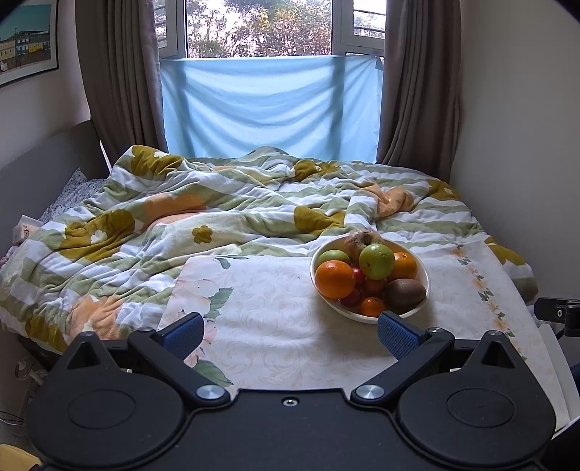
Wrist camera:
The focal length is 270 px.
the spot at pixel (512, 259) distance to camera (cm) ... 59.1
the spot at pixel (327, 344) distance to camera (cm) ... 35.1
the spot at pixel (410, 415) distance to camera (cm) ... 5.0
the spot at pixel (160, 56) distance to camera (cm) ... 113.5
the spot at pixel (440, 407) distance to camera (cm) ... 5.0
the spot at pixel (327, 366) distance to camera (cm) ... 32.4
